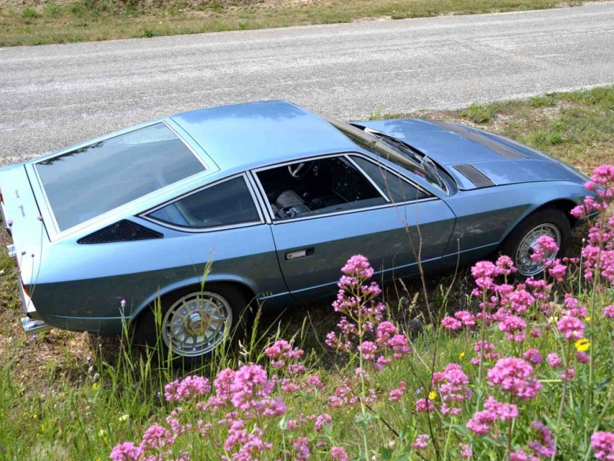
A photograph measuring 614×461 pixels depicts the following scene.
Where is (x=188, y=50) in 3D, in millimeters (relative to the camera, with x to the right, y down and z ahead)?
(-2305, -3498, 12497)

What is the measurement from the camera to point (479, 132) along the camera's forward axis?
6.39 m

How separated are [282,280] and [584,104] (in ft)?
23.0

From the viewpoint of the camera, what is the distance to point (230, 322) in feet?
14.0

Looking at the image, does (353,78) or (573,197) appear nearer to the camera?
(573,197)

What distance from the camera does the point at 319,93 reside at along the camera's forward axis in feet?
32.4

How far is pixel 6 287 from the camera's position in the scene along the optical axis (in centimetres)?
509

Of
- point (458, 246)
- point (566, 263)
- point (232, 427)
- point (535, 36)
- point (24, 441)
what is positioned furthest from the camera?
point (535, 36)

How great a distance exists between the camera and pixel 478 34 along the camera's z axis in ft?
46.8

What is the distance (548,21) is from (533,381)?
52.5 ft

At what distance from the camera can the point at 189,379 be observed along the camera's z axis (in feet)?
8.15

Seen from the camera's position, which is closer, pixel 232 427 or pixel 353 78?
pixel 232 427

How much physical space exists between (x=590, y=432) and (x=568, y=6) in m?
18.5

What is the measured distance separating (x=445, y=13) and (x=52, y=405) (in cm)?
1573

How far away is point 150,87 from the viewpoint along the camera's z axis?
10.1m

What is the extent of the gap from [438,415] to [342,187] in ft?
8.48

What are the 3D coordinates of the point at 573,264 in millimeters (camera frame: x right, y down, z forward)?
(2427, 312, 5912)

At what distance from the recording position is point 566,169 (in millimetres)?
5577

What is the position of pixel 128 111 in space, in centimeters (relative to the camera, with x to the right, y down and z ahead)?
(-250, -167, 901)

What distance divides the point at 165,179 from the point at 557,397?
9.02 ft

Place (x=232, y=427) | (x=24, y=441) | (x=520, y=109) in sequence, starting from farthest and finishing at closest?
(x=520, y=109) → (x=24, y=441) → (x=232, y=427)

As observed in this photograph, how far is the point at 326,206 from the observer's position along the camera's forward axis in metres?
4.71
